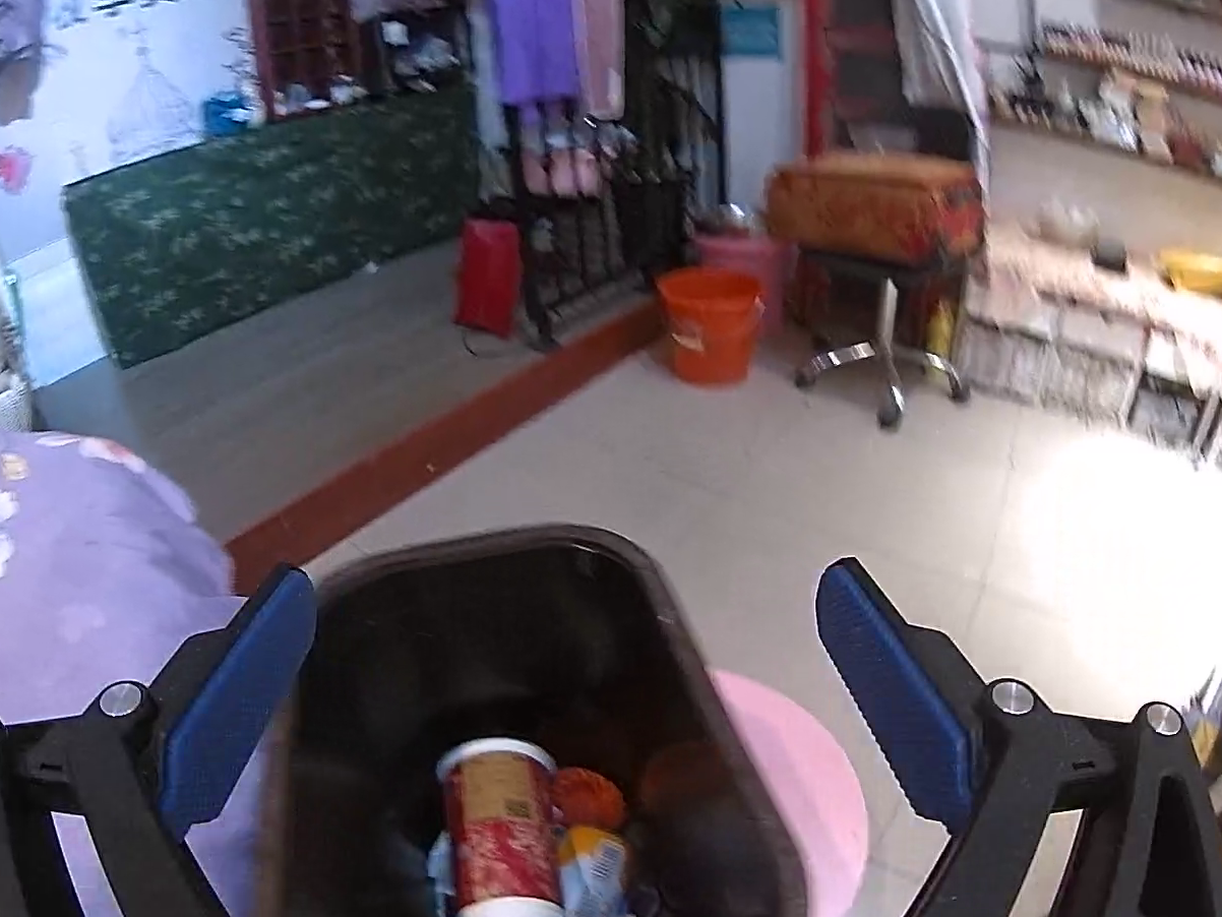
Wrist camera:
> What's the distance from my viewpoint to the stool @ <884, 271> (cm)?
About 130.6 cm.
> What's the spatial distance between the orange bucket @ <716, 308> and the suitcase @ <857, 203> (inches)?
About 18.6 in.
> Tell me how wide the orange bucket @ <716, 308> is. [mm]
About 262 mm.
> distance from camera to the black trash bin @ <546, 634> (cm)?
About 38.5 cm.
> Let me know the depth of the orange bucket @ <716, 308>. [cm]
About 161.3 cm.
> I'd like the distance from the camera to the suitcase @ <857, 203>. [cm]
About 130.5 cm.
